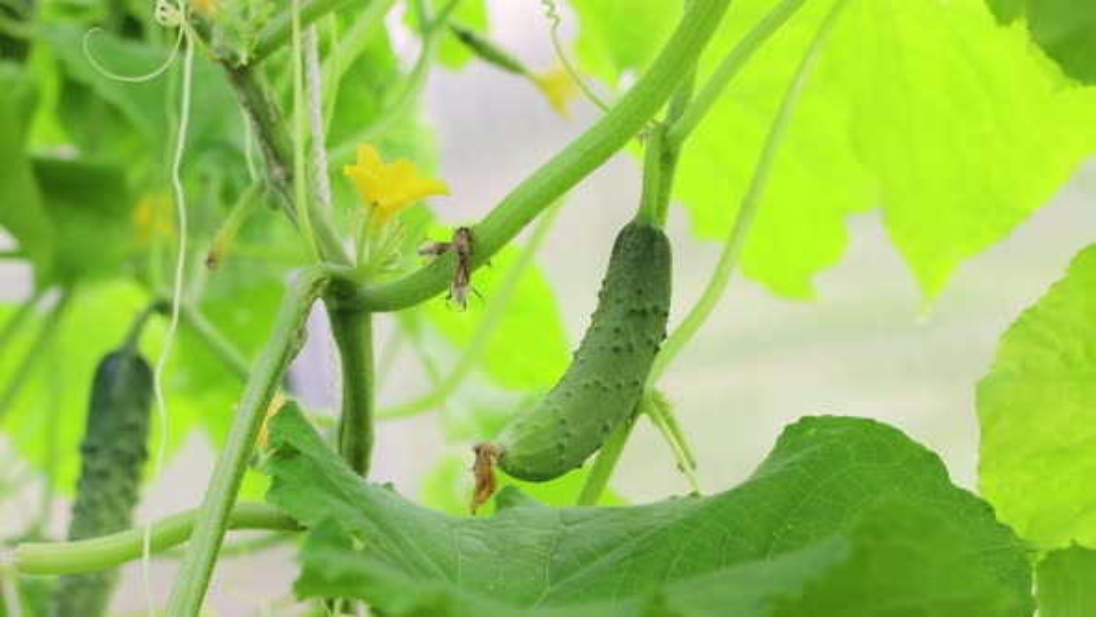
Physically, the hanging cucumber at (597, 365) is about nine centimetres in length.
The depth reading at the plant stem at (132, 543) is seventy centimetres.
